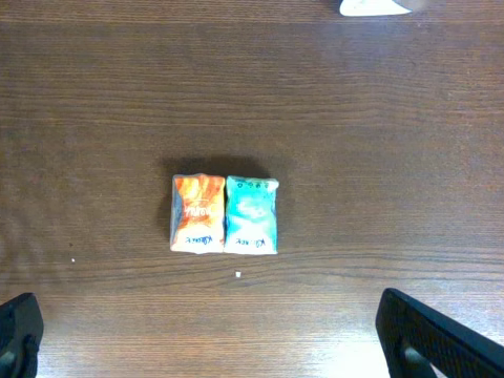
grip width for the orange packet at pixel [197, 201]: 5 centimeters
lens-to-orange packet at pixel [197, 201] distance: 33 centimeters
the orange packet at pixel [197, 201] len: 8 centimeters
